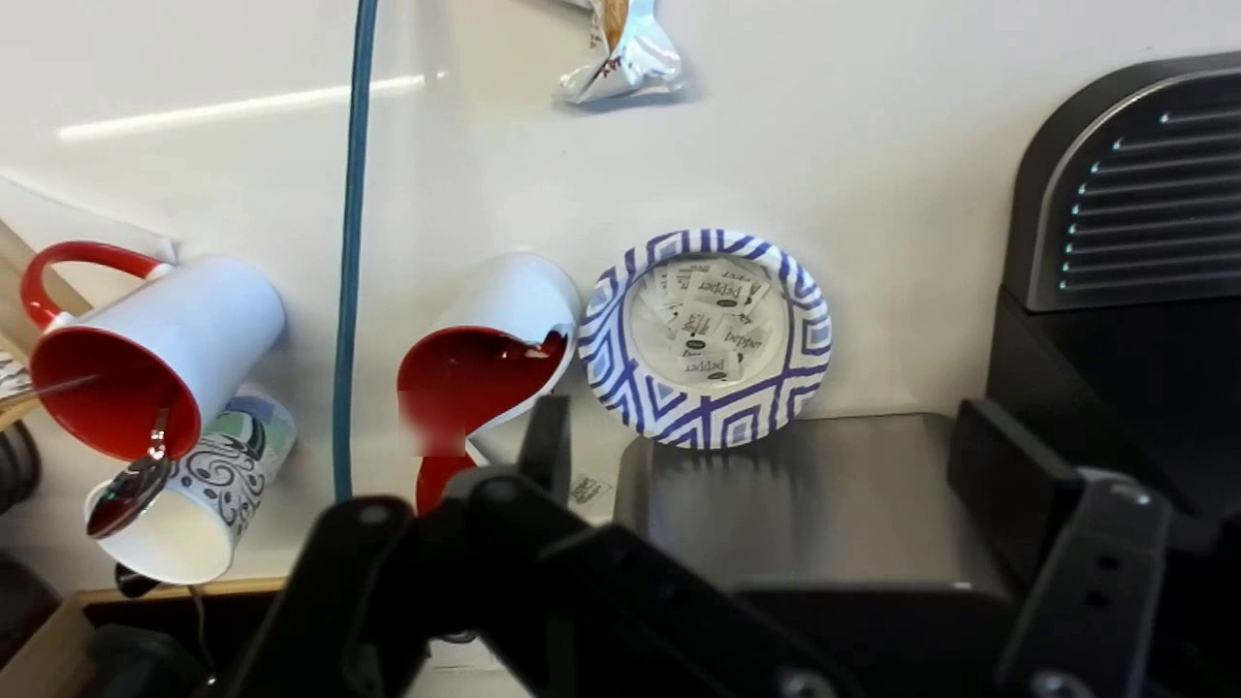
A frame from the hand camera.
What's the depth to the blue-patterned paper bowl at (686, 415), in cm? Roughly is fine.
Approx. 47 centimetres
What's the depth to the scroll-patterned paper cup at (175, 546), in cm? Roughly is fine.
Approx. 46 centimetres
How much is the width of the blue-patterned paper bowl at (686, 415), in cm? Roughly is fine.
Approx. 15 centimetres
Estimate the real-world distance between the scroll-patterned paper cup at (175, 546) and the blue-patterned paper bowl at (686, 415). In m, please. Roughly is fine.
Approx. 0.34 metres
